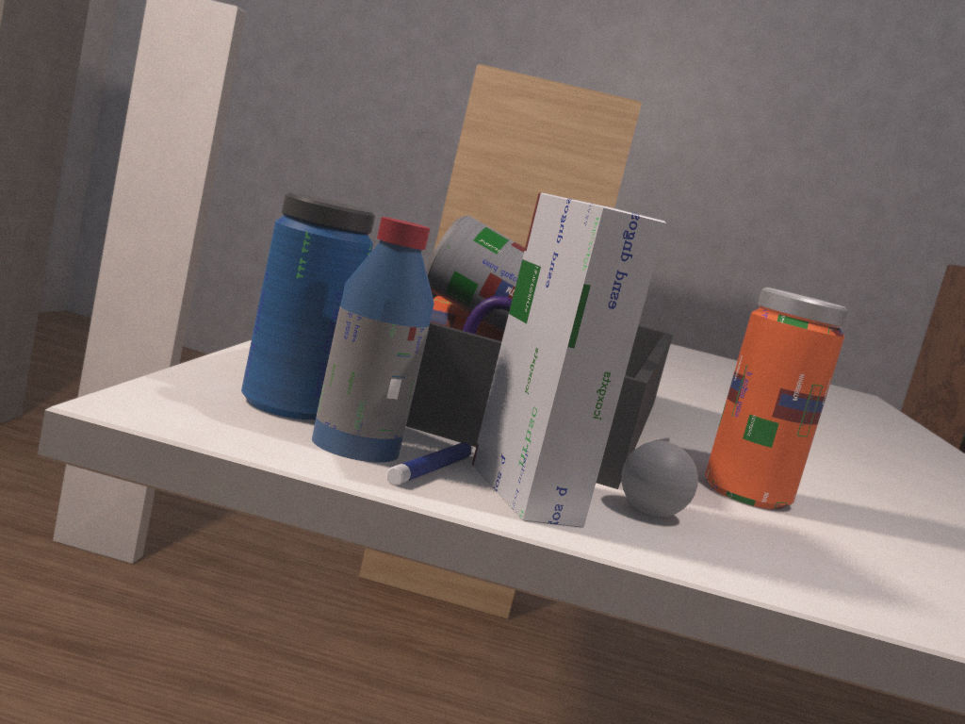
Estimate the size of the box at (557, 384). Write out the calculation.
Actual size ≈ 17.8 cm
Opposite edges: (524, 520), (602, 206)
Apparent size = sqrt((602 - 524)^2 + (520 - 206)^2) = 324 px
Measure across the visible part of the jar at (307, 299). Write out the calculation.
Actual size ≈ 14.2 cm
Opposite edges: (278, 415), (332, 201)
Apparent size = sqrt((332 - 278)^2 + (415 - 201)^2) = 221 px
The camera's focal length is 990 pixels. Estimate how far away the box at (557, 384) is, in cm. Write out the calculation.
Depth = focal length * actual size / apparent size = 990 * 17.8 / 324 = 54.4 cm
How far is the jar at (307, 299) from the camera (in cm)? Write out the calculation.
Depth = focal length * actual size / apparent size = 990 * 14.2 / 221 = 63.6 cm
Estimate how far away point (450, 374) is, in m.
0.687
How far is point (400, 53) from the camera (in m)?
3.618
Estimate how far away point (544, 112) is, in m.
1.996
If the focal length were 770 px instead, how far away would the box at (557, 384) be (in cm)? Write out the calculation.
Depth = focal length * actual size / apparent size = 770 * 17.8 / 324 = 42.3 cm
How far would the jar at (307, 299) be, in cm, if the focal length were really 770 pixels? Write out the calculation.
Depth = focal length * actual size / apparent size = 770 * 14.2 / 221 = 49.5 cm
